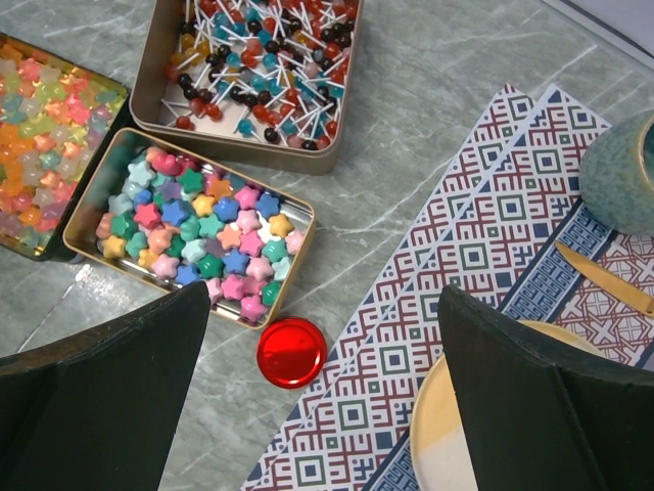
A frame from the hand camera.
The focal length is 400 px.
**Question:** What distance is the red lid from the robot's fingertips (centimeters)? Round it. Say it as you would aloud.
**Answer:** twenty-three centimetres

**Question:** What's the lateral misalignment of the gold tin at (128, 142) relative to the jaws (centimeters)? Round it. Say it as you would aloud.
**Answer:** eighteen centimetres to the left

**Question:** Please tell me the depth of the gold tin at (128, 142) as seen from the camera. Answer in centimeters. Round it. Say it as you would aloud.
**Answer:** thirty-six centimetres

